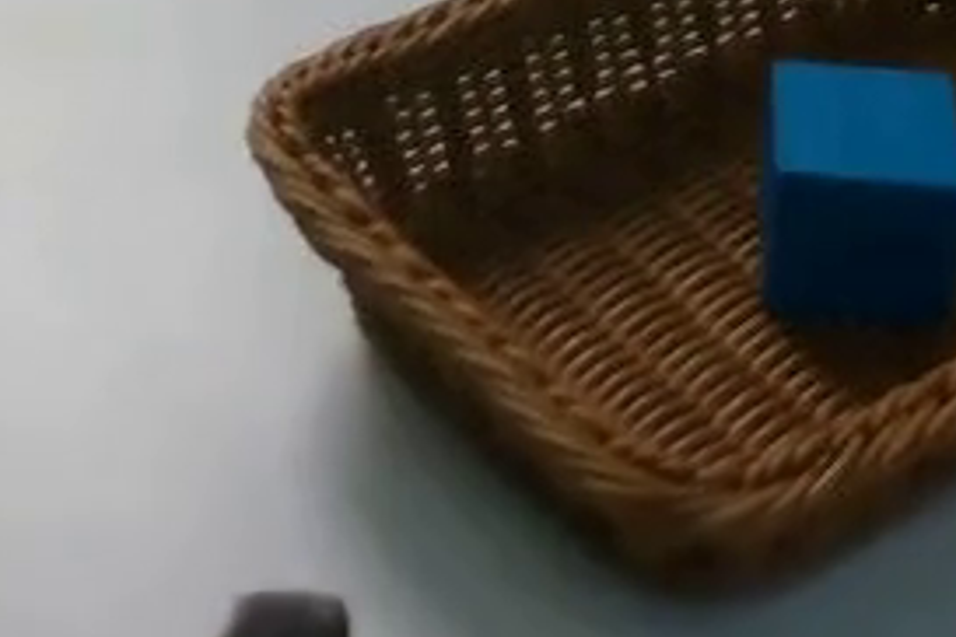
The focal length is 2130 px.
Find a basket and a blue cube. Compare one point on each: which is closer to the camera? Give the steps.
Basket: at (516, 166), depth: about 62.8 cm
Blue cube: at (866, 176), depth: about 55.7 cm
Compare the depths: 55.7 < 62.8
Answer: blue cube
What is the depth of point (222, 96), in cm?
67.1
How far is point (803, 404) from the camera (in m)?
0.569
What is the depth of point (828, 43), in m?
0.690
